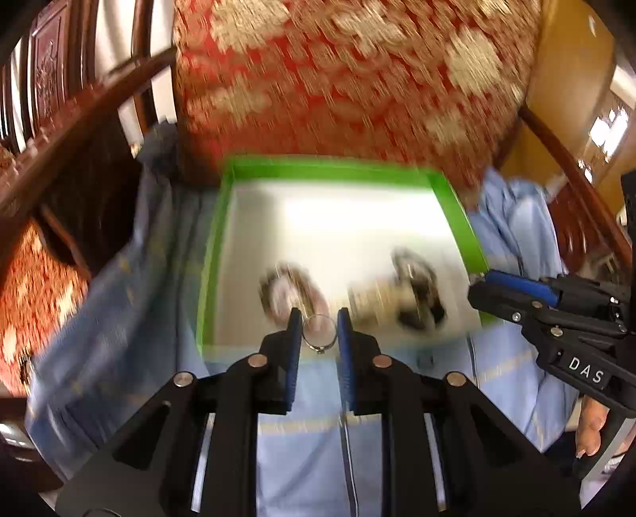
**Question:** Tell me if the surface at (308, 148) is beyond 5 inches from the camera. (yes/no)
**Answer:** yes

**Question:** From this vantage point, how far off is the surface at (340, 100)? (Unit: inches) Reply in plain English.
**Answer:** From where the picture was taken, the surface at (340, 100) is about 8.1 inches away.

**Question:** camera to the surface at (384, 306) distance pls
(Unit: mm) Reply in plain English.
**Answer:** The estimated depth of the surface at (384, 306) from the camera is 199 millimeters.

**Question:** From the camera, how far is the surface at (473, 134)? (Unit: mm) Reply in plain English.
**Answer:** From the viewpoint of this photo, the surface at (473, 134) is 227 millimeters away.

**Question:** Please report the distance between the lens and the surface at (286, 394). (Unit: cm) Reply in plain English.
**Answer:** The depth of the surface at (286, 394) is 6.9 centimeters.

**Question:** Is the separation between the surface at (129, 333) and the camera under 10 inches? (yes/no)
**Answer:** yes

